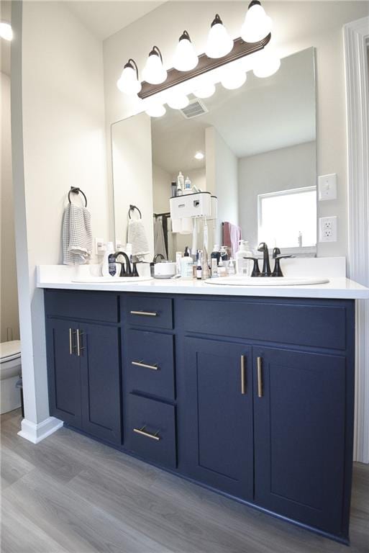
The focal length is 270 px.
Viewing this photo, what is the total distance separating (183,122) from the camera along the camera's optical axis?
1.69 meters

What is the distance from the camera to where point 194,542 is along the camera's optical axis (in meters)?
0.93

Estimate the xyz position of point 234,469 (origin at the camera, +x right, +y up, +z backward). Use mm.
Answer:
(187, -713, -988)

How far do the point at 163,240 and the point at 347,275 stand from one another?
109 cm

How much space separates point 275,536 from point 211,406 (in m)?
0.48

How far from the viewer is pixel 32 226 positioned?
1.53 metres

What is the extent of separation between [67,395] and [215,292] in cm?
112

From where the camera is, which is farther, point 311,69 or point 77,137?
point 77,137

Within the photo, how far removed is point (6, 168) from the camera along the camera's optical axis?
7.75ft

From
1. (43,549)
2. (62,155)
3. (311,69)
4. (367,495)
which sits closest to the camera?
(43,549)

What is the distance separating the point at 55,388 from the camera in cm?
157

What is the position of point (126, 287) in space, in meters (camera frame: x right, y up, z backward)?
(-0.25, -0.05, -1.17)

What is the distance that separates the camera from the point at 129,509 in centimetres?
106

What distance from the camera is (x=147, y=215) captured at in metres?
1.89

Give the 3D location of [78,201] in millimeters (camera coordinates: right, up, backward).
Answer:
(-722, 508, -1818)

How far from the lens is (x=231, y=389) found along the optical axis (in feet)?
3.18

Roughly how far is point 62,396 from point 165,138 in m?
1.72

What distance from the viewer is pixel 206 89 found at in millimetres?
1578

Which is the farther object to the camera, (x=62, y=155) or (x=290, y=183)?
(x=62, y=155)

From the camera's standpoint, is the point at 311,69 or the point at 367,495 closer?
the point at 367,495

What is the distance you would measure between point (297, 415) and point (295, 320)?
311mm

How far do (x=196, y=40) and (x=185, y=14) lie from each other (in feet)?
0.68

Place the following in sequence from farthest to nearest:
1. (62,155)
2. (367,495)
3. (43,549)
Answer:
(62,155) → (367,495) → (43,549)
